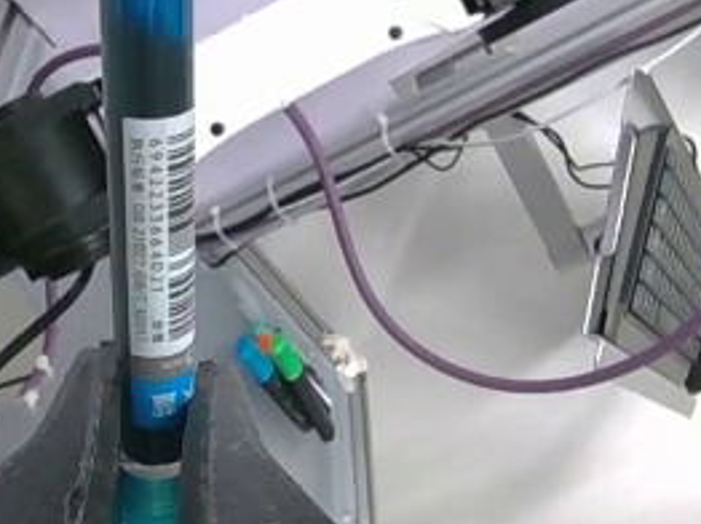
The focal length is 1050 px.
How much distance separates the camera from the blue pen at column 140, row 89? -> 102 mm or so.
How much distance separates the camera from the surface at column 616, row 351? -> 696 mm or so.
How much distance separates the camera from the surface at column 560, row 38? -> 801 mm or so.
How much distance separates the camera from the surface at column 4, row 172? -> 484 mm or so.
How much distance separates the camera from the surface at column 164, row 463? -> 101 mm or so.
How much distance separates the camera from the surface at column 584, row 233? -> 880 mm or so.
